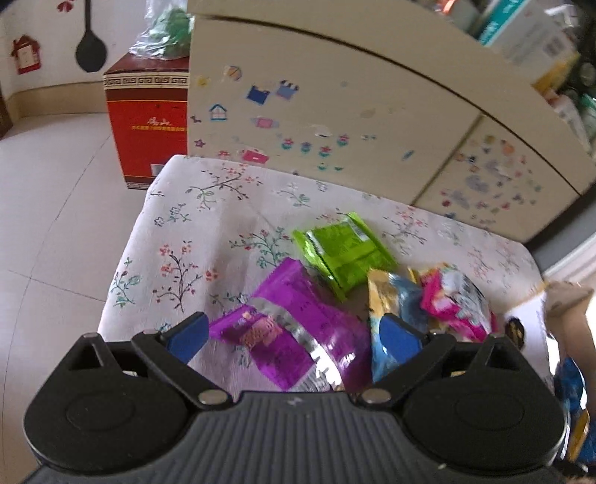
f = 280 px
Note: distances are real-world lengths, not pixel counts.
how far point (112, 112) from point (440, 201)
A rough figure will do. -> 21 inches
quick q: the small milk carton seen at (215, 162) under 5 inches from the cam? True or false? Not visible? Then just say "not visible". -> not visible
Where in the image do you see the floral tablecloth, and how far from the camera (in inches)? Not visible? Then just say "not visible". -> (194, 231), 9 inches
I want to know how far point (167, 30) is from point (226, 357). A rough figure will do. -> 19 inches
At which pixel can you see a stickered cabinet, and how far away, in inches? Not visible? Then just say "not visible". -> (335, 112), 9 inches
